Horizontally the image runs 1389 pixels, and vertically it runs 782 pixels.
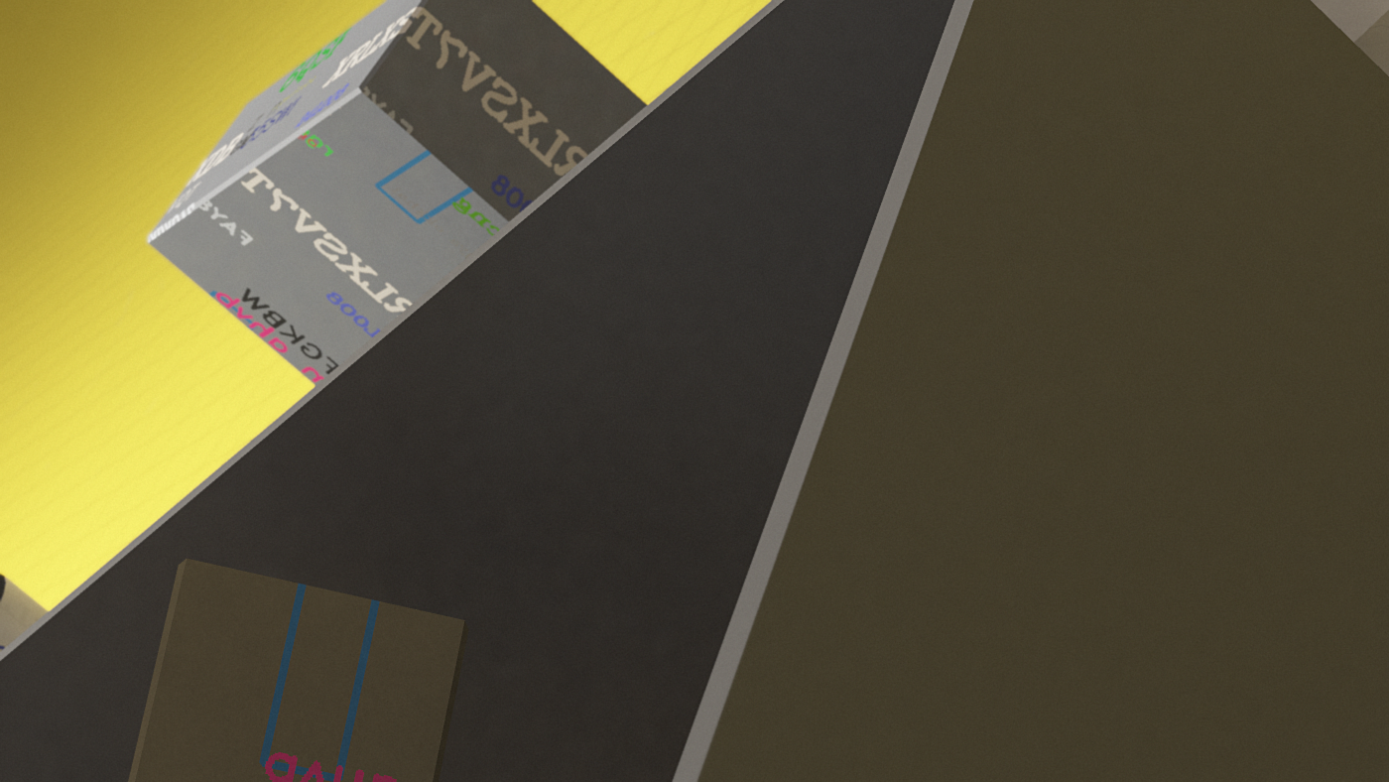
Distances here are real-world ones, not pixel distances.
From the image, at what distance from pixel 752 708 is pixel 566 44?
38.0 cm

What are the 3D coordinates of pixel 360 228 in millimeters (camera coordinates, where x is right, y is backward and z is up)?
(-60, -697, 29)

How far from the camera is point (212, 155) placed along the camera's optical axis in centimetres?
74.3

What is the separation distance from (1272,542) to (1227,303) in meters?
0.03

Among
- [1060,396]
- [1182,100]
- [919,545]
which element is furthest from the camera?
[1182,100]

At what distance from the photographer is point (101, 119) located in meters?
2.53

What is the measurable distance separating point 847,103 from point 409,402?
0.267 ft

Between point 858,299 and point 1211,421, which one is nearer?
point 858,299

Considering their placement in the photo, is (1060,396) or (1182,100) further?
(1182,100)

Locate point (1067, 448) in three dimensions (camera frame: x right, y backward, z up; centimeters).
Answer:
(3.6, -37.2, -0.5)

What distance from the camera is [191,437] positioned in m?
1.54

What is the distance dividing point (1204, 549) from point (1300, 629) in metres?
0.01

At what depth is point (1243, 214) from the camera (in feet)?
1.38

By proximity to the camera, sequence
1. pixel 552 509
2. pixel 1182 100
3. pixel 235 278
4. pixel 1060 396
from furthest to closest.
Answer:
1. pixel 235 278
2. pixel 552 509
3. pixel 1182 100
4. pixel 1060 396

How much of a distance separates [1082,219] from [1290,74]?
59mm

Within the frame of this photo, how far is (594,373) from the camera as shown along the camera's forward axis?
20.17 inches

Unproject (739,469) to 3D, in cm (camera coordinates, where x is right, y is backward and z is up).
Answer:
(0.6, -51.6, -1.0)

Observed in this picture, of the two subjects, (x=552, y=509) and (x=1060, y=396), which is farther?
(x=552, y=509)

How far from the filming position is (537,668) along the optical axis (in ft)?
1.79

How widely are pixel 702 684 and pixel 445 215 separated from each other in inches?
6.42

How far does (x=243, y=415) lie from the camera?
1.49 meters

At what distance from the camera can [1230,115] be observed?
1.411 feet

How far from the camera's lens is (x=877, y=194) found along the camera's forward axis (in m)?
0.48
